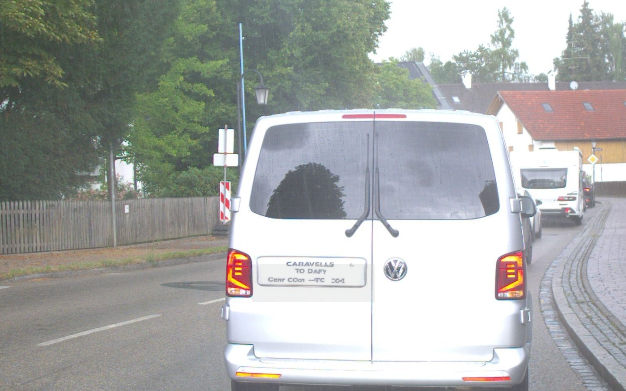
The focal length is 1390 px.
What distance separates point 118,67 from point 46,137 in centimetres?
204

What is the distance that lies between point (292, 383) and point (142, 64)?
19.9 meters

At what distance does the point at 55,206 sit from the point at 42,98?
211 cm

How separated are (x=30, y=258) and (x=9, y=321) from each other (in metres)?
10.3

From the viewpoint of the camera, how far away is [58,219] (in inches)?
1067

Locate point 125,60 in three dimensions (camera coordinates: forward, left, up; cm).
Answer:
(2892, 391, 279)

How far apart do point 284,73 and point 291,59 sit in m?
0.87

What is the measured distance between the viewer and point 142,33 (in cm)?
2693

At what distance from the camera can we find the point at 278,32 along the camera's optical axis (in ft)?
162

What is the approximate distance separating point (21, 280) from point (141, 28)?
7741 millimetres

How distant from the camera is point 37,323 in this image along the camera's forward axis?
14750 mm

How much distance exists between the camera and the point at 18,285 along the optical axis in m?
19.7

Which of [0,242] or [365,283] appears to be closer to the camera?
[365,283]

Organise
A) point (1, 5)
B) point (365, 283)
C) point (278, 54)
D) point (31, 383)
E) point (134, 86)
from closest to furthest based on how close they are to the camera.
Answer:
1. point (365, 283)
2. point (31, 383)
3. point (1, 5)
4. point (134, 86)
5. point (278, 54)

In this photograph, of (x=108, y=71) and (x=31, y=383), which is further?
(x=108, y=71)

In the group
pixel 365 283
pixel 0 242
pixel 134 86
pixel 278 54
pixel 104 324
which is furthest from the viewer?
pixel 278 54

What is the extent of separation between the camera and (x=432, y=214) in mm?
7914

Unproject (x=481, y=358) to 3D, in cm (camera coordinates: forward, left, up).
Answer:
(784, -95, -91)

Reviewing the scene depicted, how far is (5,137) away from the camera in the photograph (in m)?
26.1

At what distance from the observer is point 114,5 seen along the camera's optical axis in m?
26.6

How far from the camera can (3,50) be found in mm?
24083

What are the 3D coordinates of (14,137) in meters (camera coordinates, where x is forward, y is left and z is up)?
(26.16, 5.64, 1.08)

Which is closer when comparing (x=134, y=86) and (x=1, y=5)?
(x=1, y=5)
